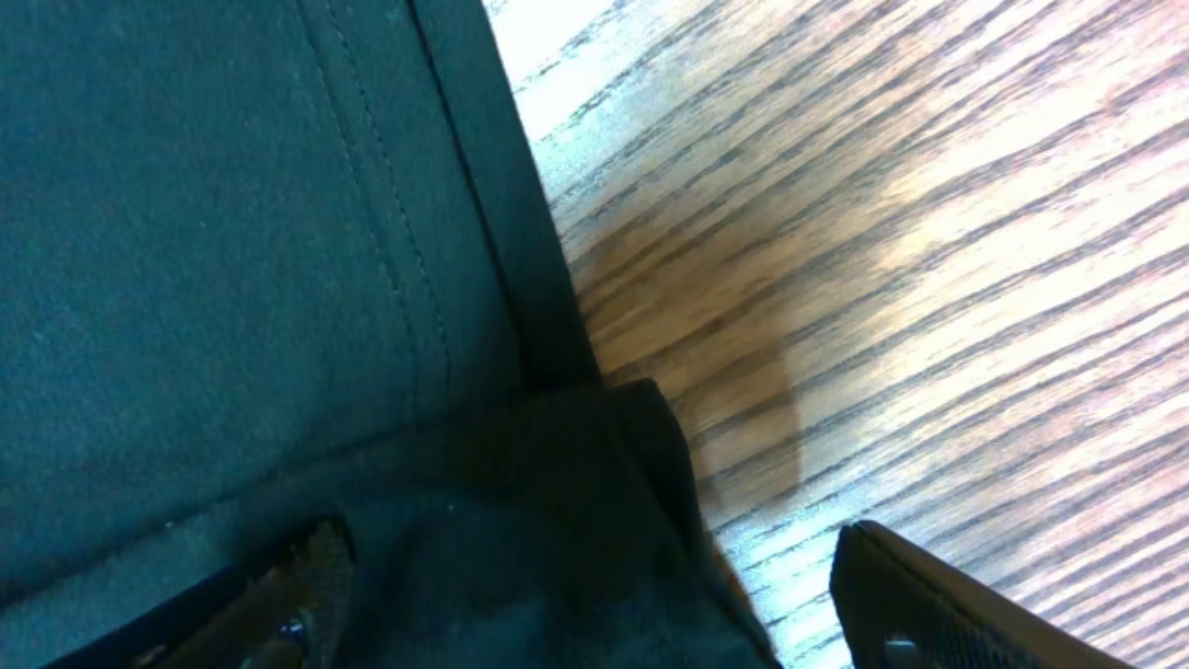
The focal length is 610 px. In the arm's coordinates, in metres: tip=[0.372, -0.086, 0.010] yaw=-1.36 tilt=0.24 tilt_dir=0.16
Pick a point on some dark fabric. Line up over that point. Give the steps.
Dark fabric: at (517, 511)
Where the gripper would land: (587, 502)
Gap right in the image ≈ -0.014 m
Gap up in the image ≈ -0.002 m
Image right, in the arm's axes = (cos(yaw), sin(yaw)) = (cos(-1.36), sin(-1.36)) = (0.209, -0.978)
Image up, in the arm's axes = (-sin(yaw), cos(yaw)) = (0.978, 0.209)
Move = gap right · image right + gap up · image up = -0.014 · (0.209, -0.978) + (-0.002) · (0.978, 0.209) = (-0.005, 0.013) m
New position = tip + move = (0.372, -0.086) + (-0.005, 0.013) = (0.367, -0.073) m
Distance to move = √((-0.005)² + 0.013²) = 0.014 m
Lined up to begin with (within 0.02 m)? 0.014 < 0.02, so yes
